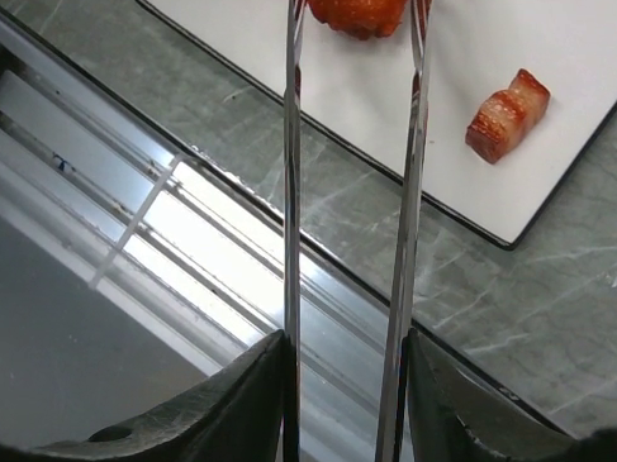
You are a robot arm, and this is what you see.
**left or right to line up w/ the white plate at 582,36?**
right

